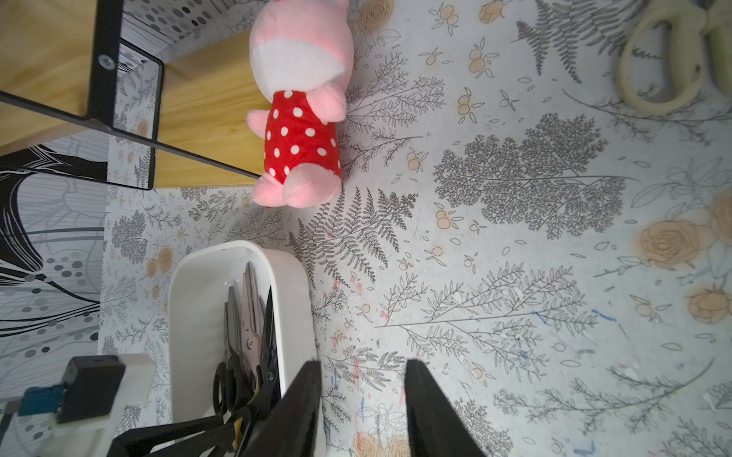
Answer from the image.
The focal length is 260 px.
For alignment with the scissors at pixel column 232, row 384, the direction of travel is left.
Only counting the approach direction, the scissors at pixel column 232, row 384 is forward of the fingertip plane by 12.5 centimeters.
